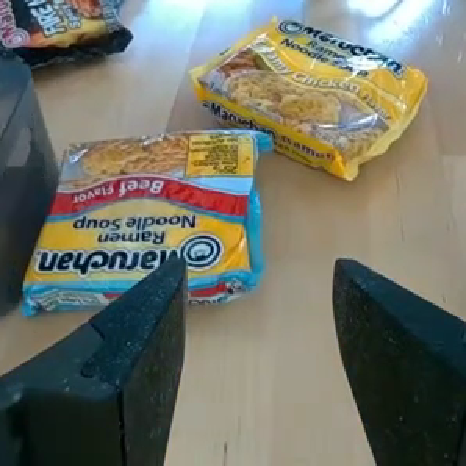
The vertical direction in the picture that takes the beef packet at x=149, y=216 to the yellow chicken packet at x=311, y=88 is up.
If the beef packet at x=149, y=216 were picked up and set down at the yellow chicken packet at x=311, y=88, it would have traveled across the image to the right.
